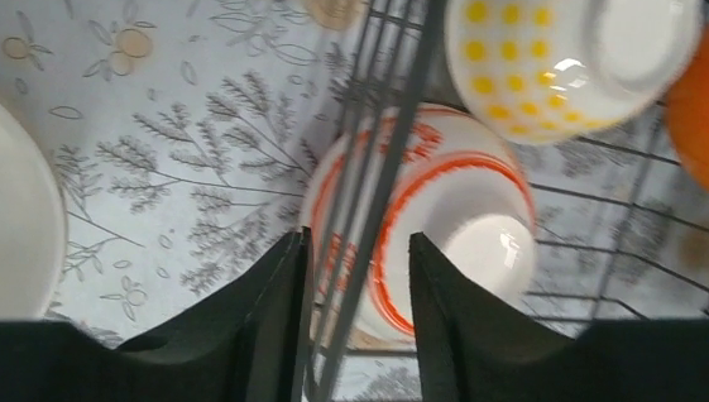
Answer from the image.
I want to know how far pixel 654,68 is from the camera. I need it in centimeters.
22.0cm
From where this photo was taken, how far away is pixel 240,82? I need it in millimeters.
239mm
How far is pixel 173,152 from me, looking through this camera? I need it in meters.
0.239m
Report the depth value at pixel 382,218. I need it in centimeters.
15.4cm
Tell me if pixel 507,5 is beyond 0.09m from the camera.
yes
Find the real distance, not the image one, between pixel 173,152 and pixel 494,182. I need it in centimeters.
13.8cm
